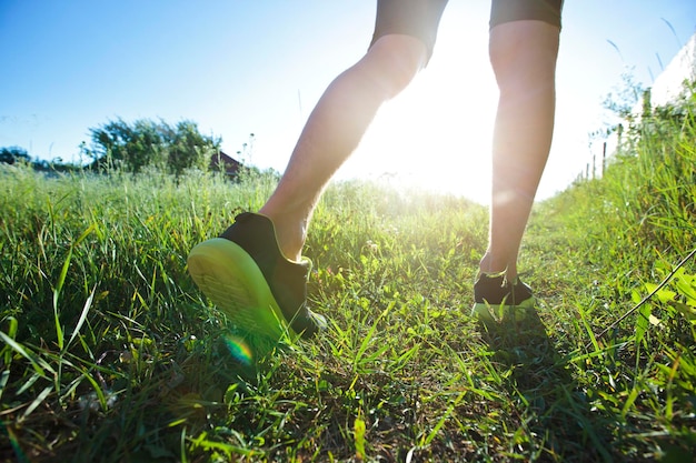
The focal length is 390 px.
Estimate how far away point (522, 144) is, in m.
0.795
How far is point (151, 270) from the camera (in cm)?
84.9
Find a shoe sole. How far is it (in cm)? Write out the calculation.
Location: (237, 288)
Endpoints: (197, 244), (282, 336)
Apparent size = sqrt((282 - 197)**2 + (336 - 244)**2) = 125 px
True size ~ 19.6 cm
Distance = focal length * true size / apparent size = 390 * 19.6 / 125 = 61.2 cm
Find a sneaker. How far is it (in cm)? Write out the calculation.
Location: (255, 280)
Endpoints: (211, 239), (312, 334)
Apparent size = sqrt((312 - 211)**2 + (334 - 239)**2) = 139 px
True size ~ 22.5 cm
Distance = focal length * true size / apparent size = 390 * 22.5 / 139 = 63.1 cm
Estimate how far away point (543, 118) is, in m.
0.788
